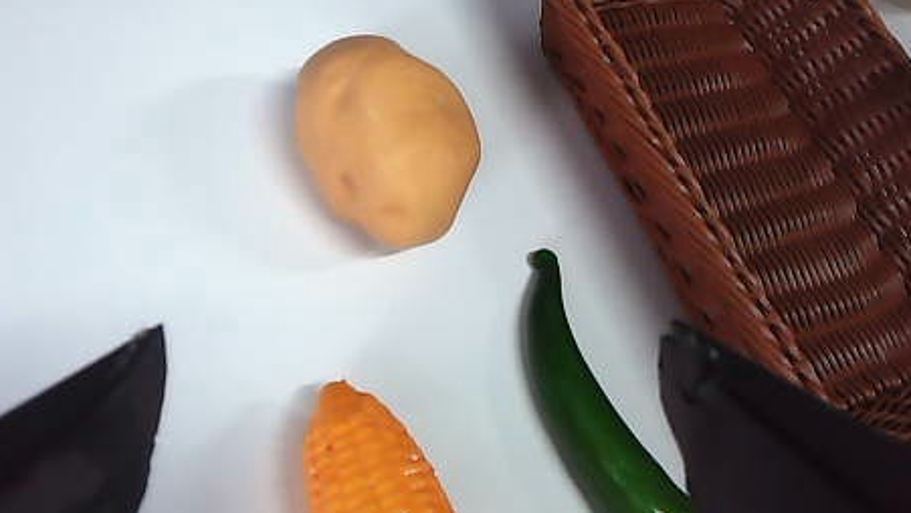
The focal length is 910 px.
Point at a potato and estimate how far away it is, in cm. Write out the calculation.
Location: (388, 140)
Opposite edges: (297, 89), (465, 186)
Apparent size = sqrt((465 - 297)^2 + (186 - 89)^2) = 194 px
True size ≈ 7.4 cm
Depth = focal length * true size / apparent size = 910 * 7.4 / 194 = 34.7 cm
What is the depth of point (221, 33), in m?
0.410
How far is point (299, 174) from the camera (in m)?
0.387
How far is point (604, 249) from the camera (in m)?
0.421
